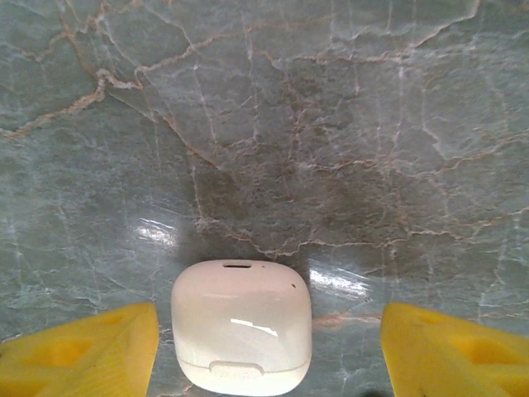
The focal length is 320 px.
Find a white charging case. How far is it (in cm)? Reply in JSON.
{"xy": [241, 327], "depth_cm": 9.5}
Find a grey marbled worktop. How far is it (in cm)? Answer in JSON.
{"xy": [331, 124], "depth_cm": 9.5}
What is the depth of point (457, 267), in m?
0.10
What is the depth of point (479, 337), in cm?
7.0
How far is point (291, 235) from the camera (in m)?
0.11
